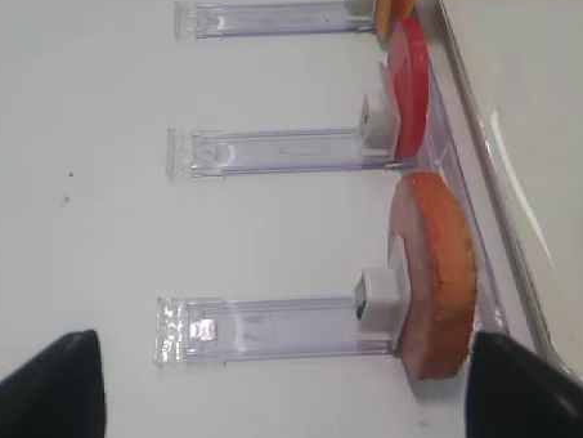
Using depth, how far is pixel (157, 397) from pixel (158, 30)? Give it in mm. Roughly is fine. 290
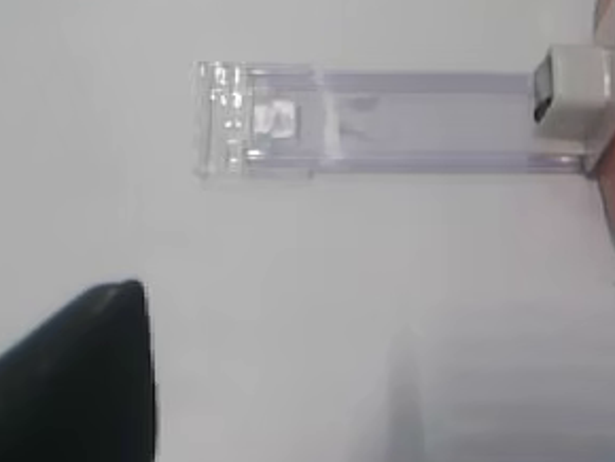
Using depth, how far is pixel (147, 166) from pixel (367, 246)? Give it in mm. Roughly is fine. 74
